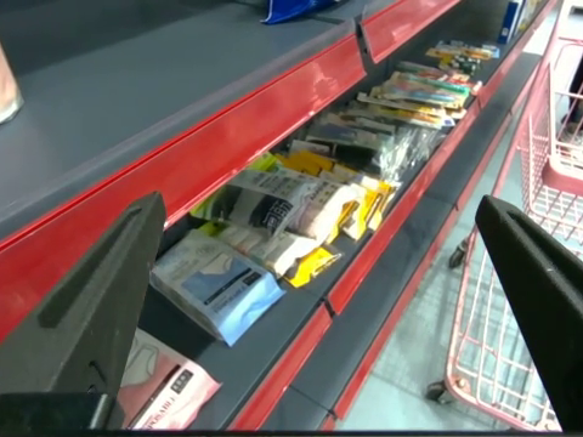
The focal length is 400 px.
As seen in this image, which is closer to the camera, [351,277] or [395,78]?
[351,277]

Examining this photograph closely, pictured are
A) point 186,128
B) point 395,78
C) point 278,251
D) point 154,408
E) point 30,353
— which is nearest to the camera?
point 30,353

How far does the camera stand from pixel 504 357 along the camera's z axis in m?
1.104

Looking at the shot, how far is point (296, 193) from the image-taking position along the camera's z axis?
0.709 m

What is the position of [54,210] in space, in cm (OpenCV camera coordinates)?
(-11.0, -0.4, 18.4)

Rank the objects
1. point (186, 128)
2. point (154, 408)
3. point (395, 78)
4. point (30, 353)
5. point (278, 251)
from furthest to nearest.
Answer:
point (395, 78) > point (278, 251) > point (154, 408) > point (186, 128) > point (30, 353)

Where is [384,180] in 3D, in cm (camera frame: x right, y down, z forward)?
(19.0, -7.8, 81.9)

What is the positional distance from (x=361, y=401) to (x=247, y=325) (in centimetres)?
58.0

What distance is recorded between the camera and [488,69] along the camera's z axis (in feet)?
4.093

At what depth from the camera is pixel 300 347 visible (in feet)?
2.013

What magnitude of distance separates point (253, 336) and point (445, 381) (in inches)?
23.56

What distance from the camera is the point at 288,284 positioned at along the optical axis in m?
0.672

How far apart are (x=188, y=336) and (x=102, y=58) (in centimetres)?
42.6

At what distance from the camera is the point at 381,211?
77.9cm

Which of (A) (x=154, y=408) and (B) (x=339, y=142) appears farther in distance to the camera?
(B) (x=339, y=142)

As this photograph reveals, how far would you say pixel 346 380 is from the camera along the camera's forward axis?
928mm

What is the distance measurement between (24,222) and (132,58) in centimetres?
18.0

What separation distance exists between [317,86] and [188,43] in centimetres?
11.2

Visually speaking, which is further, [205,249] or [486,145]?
[486,145]

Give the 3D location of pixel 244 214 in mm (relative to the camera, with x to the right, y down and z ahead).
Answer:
(-86, -7, 725)

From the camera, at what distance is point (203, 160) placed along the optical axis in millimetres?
244

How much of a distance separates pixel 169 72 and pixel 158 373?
1.312 ft

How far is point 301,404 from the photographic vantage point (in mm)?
900
